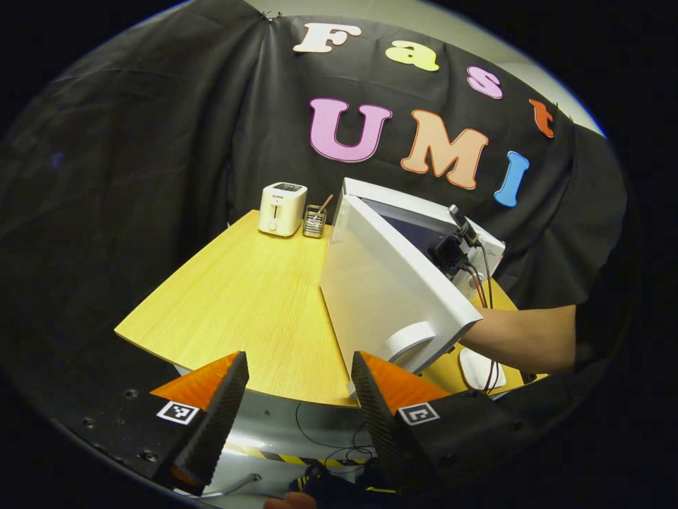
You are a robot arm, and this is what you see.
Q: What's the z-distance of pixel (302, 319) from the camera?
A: ~0.41 meters
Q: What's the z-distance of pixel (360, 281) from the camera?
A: ~0.31 meters
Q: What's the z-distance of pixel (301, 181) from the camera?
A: ~0.88 meters
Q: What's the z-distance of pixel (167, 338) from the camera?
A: ~0.26 meters
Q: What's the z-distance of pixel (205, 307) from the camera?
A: ~0.36 meters
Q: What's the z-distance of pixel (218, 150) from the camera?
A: ~0.68 meters
